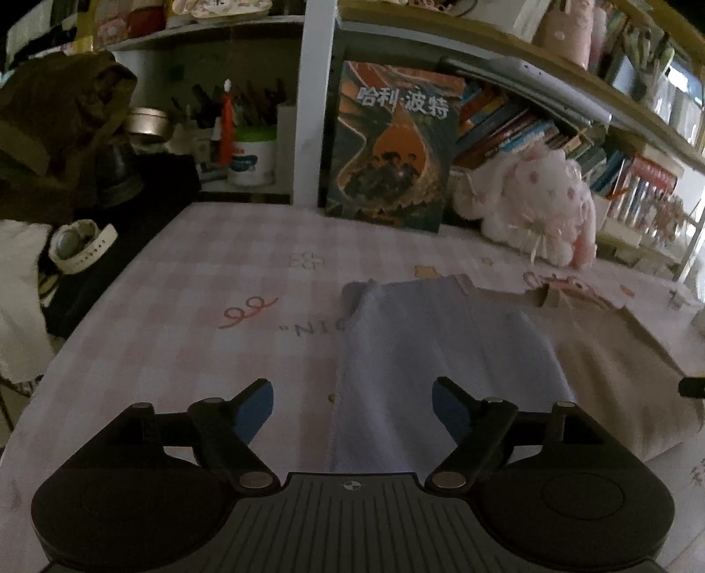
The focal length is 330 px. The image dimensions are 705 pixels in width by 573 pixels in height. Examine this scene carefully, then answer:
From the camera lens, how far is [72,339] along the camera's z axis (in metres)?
0.225

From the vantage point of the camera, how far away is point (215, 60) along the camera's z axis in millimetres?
536

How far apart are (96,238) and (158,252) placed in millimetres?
90

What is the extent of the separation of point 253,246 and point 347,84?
0.256 metres

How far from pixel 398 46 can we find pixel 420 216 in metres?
0.405

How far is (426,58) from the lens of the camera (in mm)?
515

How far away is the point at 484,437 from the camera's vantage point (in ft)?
0.245

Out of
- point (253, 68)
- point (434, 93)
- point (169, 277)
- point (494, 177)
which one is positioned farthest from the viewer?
point (253, 68)

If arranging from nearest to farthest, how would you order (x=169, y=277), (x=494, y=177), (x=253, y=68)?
(x=169, y=277)
(x=494, y=177)
(x=253, y=68)

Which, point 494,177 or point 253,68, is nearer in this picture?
point 494,177

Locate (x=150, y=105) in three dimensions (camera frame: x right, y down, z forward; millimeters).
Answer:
(-448, -437, 525)

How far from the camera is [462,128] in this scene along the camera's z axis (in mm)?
472

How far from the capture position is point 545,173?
38.9 cm

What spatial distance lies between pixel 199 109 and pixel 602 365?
0.783m

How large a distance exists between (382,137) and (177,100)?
486 mm

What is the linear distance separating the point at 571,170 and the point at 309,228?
0.396 metres

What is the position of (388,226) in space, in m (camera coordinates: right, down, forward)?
(0.050, -0.109, 0.458)

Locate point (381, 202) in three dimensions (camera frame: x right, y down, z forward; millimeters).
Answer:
(39, -142, 445)

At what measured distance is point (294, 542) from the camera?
0.043 metres

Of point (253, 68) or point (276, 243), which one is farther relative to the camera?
point (253, 68)

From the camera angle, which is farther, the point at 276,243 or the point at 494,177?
the point at 494,177

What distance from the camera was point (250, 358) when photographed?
24.7 centimetres

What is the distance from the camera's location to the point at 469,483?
5.7 cm
